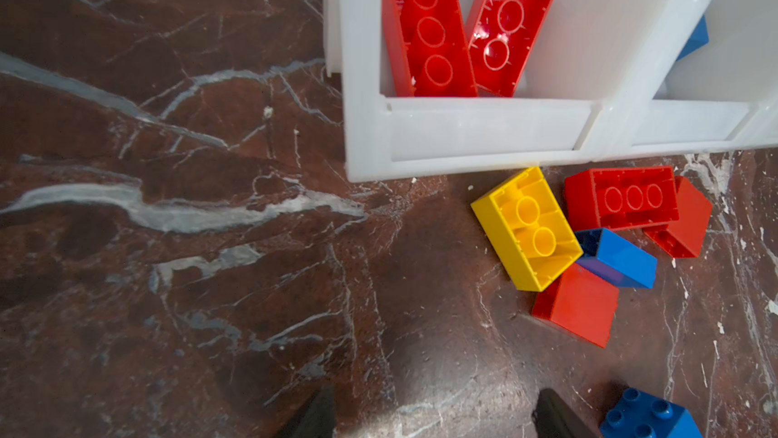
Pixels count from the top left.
(1) Suppose a gust pushed the red lego at pixel (513,0) leftward in the camera's view. Would that bring it nearer to the blue brick at pixel (698,44) side to side?
Solution: No.
(2) If the blue brick at pixel (698,44) and the red lego at pixel (513,0) swapped places, which one would move leftward in the picture, the red lego at pixel (513,0) or the blue brick at pixel (698,44)?
Solution: The blue brick.
(3) Panning which way, right or left, would bring the yellow brick at pixel (519,215) through the centre of the view before it exits?
Solution: Right.
